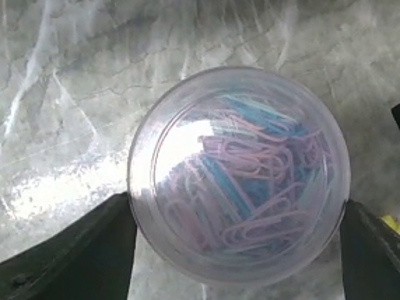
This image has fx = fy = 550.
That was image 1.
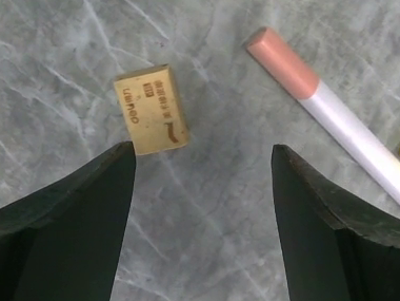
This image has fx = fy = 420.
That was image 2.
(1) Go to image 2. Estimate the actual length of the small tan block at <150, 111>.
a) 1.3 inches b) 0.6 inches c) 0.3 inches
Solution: a
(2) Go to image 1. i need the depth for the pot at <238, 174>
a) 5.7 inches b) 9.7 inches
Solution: a
